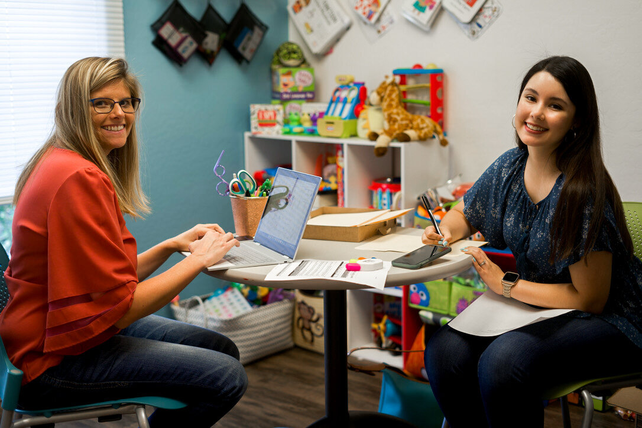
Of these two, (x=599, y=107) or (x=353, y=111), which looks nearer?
(x=599, y=107)

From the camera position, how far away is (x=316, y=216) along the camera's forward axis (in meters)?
2.00

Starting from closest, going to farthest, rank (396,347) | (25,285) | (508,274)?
(25,285) < (508,274) < (396,347)

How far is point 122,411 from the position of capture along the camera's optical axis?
1.36 metres

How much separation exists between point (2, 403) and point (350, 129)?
6.32 feet

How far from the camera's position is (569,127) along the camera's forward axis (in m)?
1.57

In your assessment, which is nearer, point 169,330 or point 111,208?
point 111,208

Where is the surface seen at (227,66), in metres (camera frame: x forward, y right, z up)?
(3.12, -0.48, 0.75)

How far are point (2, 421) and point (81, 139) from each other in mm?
652

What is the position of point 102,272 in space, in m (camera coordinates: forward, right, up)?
(1.29, -0.46, -0.12)

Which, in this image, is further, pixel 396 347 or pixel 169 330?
pixel 396 347

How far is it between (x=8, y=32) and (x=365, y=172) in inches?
62.7

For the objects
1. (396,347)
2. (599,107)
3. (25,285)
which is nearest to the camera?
(25,285)

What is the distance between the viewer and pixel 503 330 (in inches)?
60.0

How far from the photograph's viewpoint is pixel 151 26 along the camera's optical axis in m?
2.79

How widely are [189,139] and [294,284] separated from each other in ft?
5.88

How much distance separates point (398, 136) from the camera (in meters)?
2.58

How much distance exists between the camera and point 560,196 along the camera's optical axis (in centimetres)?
151

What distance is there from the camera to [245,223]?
1.83 meters

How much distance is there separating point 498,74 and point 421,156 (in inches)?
18.6

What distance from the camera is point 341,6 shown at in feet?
10.1

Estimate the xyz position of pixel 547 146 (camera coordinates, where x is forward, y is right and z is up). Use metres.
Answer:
(1.61, 0.60, 0.18)

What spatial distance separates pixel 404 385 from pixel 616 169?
1172 mm
